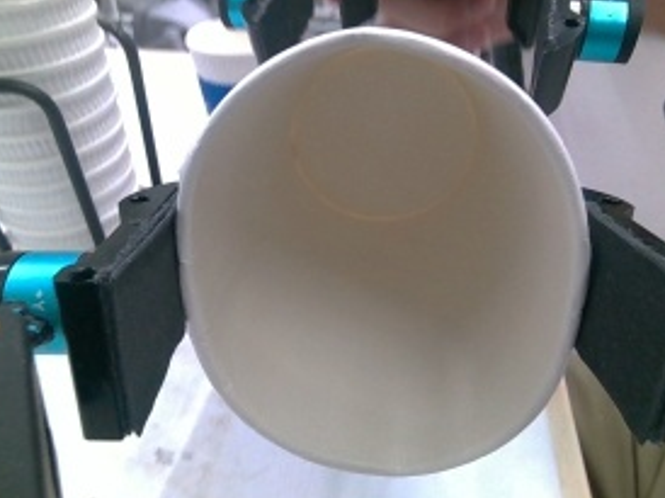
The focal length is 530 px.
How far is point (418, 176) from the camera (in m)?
0.152
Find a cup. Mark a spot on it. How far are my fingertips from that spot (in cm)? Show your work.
Where the fingertips would meet: pixel (365, 246), depth ≈ 11.4 cm
Cup: pixel (382, 229), depth ≈ 15.5 cm
Ahead = object depth - fingertip depth = 15.5 - 11.4 = 4.1 cm
Right of the fingertips ≈ 0.8 cm
Down from the fingertips ≈ -0.2 cm
Straight-line distance = sqrt(ahead^2 + right^2 + down^2) = sqrt(4.1^2 + 0.8^2 + (-0.2)^2) = 4.2 cm
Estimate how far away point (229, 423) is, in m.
0.235
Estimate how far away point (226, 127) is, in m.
0.088
